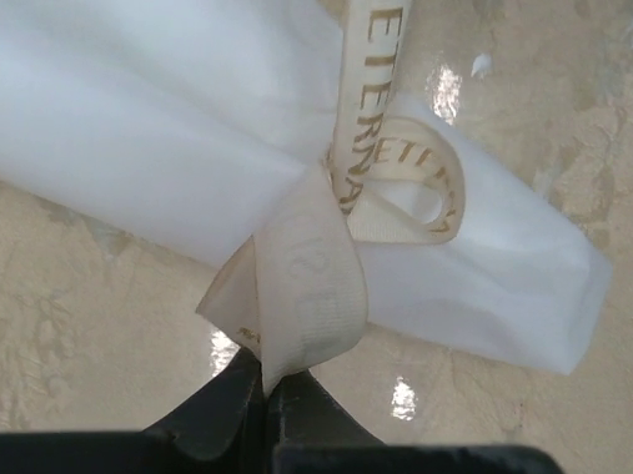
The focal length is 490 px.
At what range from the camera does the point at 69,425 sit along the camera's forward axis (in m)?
0.230

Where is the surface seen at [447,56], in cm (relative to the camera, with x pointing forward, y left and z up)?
(21.7, -5.7, 7.8)

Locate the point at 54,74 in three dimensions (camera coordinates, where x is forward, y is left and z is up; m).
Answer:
(0.131, 0.071, 0.044)

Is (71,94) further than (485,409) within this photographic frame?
No

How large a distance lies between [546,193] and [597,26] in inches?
2.91

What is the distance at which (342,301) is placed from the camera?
0.294 feet

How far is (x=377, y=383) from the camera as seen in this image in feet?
0.761

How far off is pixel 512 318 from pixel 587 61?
0.123 m

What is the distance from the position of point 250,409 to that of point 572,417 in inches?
8.38

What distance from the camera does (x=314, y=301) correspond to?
3.50 inches

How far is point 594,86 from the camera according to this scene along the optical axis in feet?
0.722

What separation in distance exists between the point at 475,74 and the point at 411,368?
0.450 ft

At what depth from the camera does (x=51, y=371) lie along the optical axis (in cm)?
22.7

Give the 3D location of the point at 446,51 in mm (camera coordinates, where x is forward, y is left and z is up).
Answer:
(216, -56, 80)

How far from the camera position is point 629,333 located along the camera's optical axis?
0.233 metres

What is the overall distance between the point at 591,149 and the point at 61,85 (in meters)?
0.213

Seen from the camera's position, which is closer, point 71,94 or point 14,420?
point 71,94

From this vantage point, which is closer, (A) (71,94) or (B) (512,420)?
(A) (71,94)

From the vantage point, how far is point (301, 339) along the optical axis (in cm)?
9.2

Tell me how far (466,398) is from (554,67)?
0.156 m

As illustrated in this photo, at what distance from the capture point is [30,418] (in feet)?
0.751
